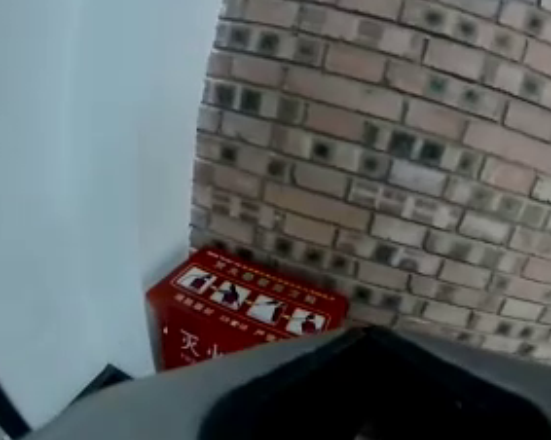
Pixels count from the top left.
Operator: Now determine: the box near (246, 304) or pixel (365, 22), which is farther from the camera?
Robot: the box near (246, 304)
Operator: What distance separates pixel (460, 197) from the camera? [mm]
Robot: about 496 mm
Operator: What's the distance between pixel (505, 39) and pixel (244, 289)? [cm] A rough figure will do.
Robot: about 70 cm
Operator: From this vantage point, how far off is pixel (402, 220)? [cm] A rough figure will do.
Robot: about 56 cm
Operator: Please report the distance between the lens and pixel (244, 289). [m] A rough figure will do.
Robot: about 0.62 m
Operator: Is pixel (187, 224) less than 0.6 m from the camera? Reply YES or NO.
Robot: NO
